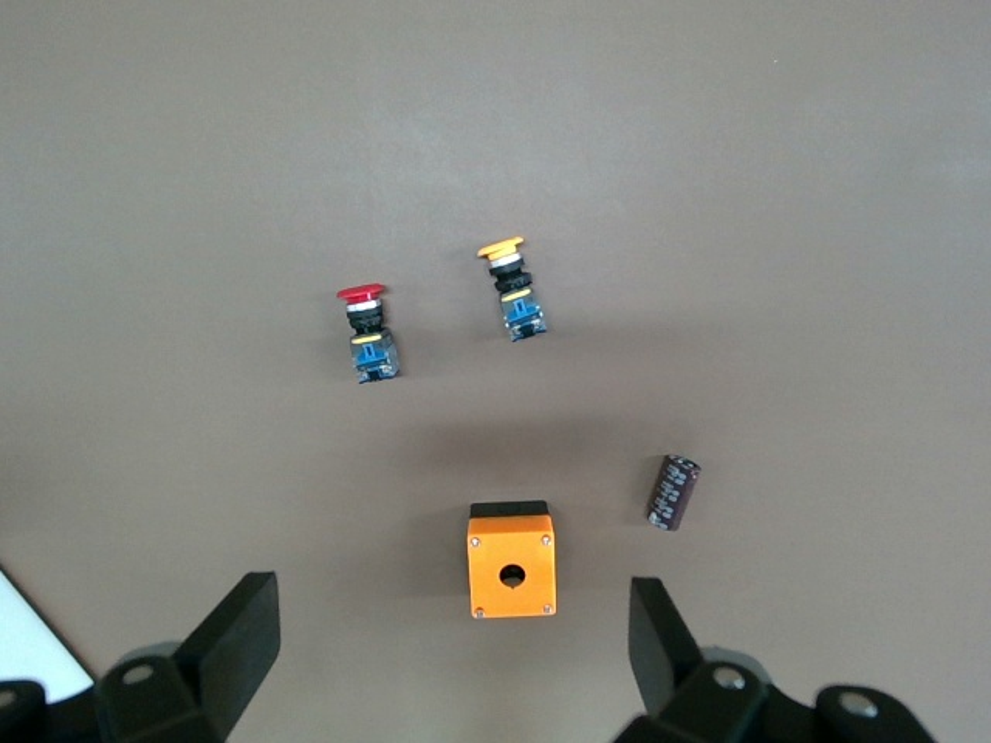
If the photo were flipped upside down, which of the dark capacitor or the red-capped button near (367, 333) would end up nearer the top edge?
Answer:
The dark capacitor
Suppose the dark capacitor gets nudged to the left in the picture; would it end up more centred?
Answer:
Yes
To shove the dark capacitor toward the middle of the image, which side of it do you press on, left or right?
Answer:
Right
Reading the picture downward from its upper edge, which comes last, the dark capacitor or the red-capped button near (367, 333)?
Answer:
The dark capacitor
